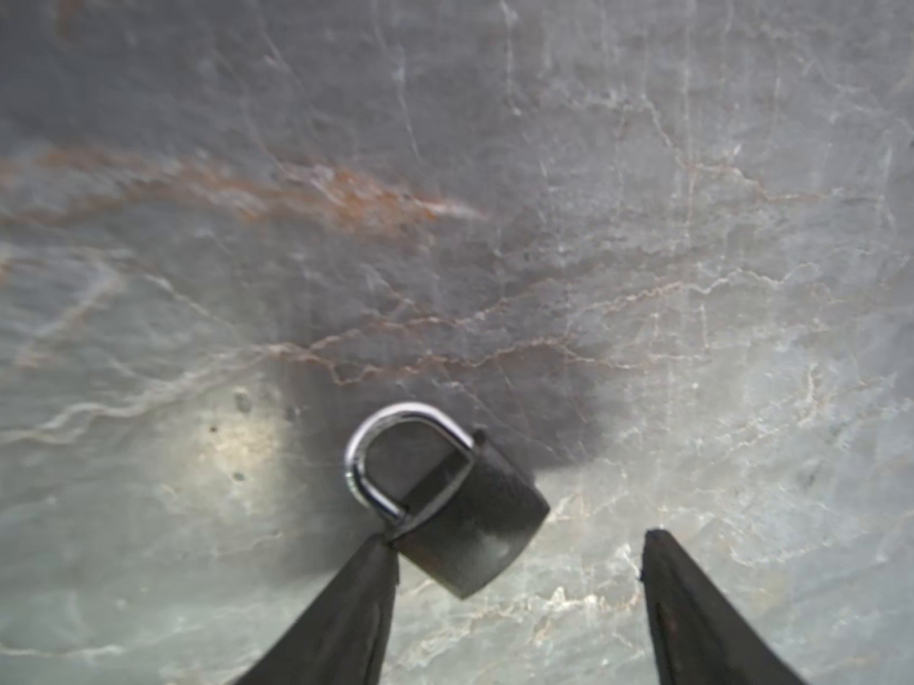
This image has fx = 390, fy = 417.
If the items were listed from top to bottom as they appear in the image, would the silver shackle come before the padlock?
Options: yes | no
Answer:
yes
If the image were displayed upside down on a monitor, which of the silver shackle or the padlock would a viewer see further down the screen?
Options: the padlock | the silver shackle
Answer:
the silver shackle
